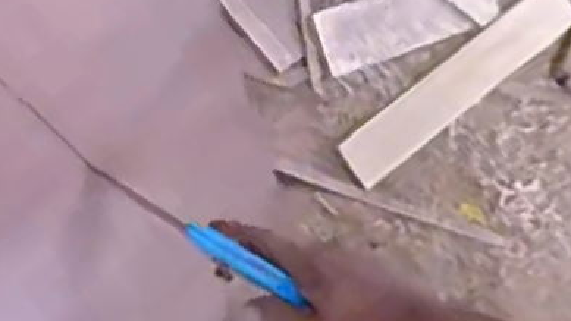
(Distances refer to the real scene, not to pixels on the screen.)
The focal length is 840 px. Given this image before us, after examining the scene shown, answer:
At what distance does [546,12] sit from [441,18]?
0.196 m

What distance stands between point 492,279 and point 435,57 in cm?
39.0

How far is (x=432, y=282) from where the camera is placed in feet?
4.815

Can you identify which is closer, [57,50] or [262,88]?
[57,50]

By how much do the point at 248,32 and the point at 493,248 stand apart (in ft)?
1.814

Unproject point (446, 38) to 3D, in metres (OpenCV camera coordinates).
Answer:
(0.279, -0.214, 1.490)

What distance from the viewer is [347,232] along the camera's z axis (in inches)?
56.37

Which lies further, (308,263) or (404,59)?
(404,59)

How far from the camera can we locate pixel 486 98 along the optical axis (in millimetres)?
1518

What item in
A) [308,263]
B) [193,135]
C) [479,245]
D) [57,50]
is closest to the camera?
[308,263]

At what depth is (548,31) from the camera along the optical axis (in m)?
1.524

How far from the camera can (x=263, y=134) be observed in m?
1.358

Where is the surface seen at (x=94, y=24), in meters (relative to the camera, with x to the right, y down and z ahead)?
(-0.283, -0.203, 1.211)

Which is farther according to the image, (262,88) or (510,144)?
(510,144)

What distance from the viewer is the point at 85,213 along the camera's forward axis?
1297mm

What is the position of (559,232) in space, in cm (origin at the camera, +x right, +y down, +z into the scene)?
(46.4, 12.1, 149.7)

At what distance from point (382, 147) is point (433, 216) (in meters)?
0.145

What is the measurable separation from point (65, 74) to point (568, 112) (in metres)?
0.880

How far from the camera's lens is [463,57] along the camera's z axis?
4.939ft

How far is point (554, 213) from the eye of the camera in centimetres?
149.7

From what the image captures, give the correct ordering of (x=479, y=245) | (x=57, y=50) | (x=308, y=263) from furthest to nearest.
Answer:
(x=479, y=245) → (x=57, y=50) → (x=308, y=263)

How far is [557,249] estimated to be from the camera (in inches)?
58.73

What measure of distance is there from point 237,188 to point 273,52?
23.5cm
